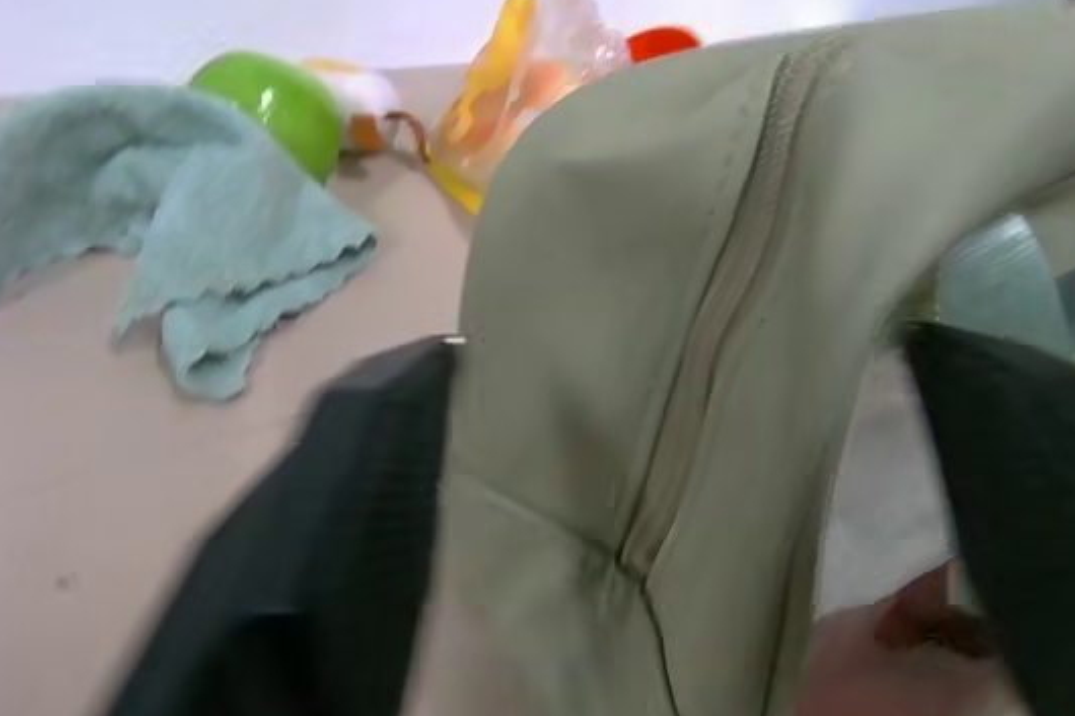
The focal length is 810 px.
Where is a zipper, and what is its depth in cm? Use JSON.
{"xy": [739, 266], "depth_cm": 10.9}
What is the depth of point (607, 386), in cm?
12.9
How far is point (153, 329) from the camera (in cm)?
30.7
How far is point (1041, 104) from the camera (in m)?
0.107
